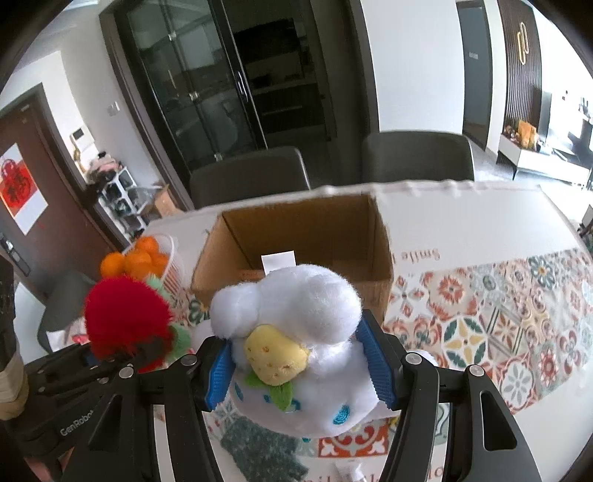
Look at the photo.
The distance separating the white plush at column 297, row 334 and the cardboard box at column 297, row 237 is roughly 289 millimeters.
Measured from the camera, the closer of the white plush at column 297, row 334 and the cardboard box at column 297, row 237 is the white plush.
Measured from the camera, the spot at pixel column 217, row 153 is 1456 millimeters away.
